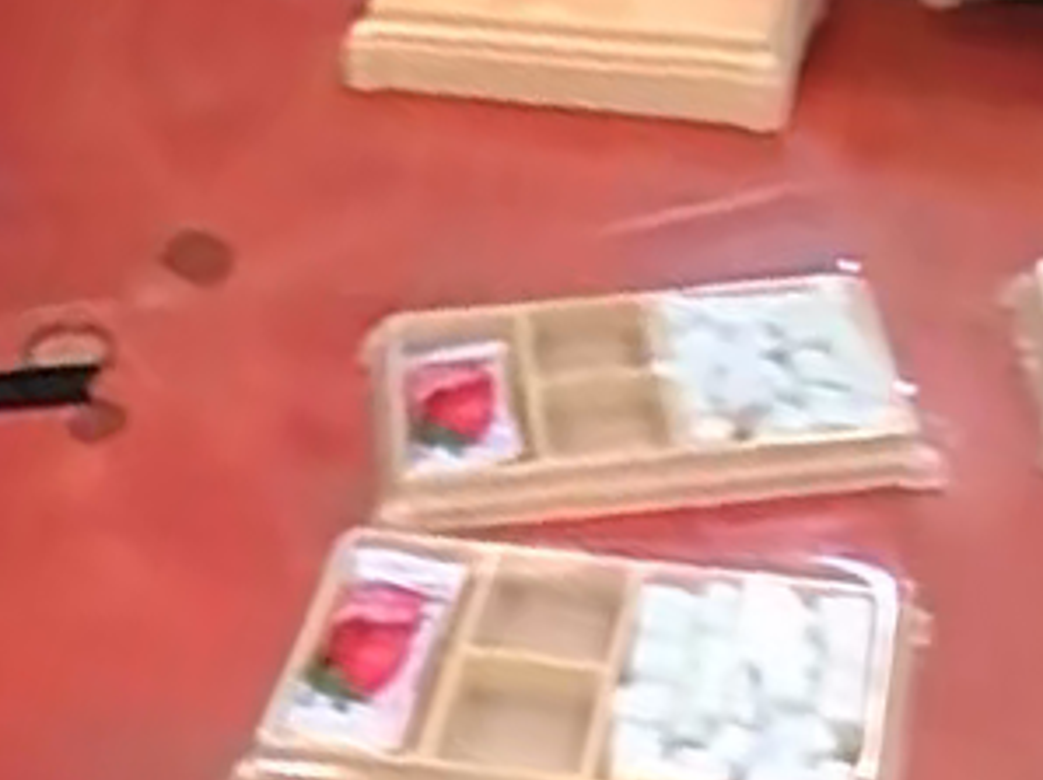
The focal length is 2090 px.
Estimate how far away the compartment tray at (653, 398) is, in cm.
52.1
